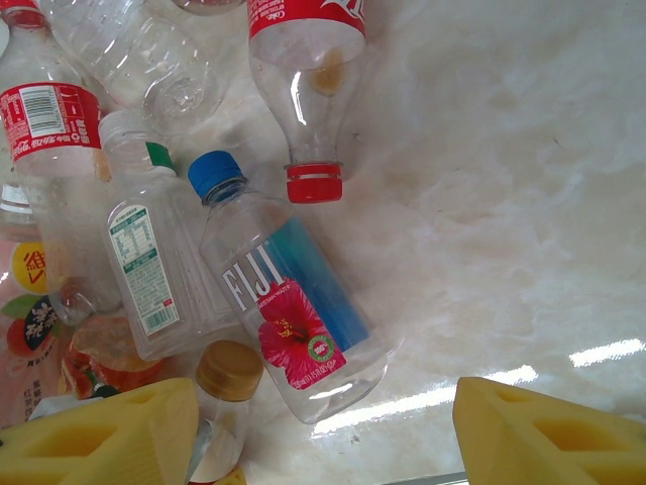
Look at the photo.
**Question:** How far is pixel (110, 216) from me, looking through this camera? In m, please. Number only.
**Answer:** 0.242

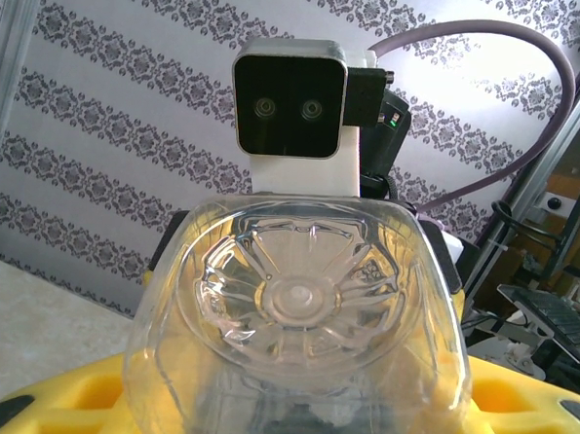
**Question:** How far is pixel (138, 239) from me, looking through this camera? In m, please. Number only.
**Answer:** 0.822

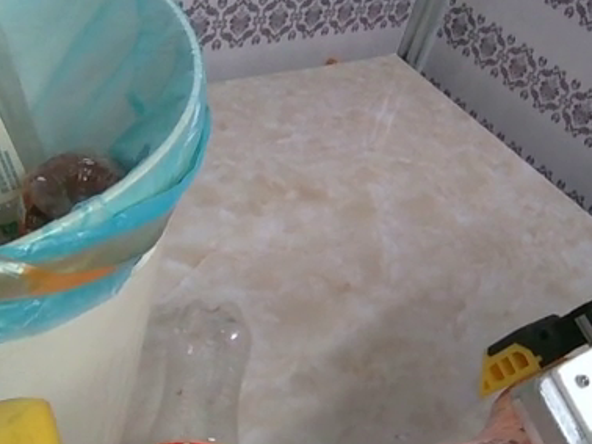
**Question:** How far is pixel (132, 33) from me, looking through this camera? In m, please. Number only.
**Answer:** 0.302

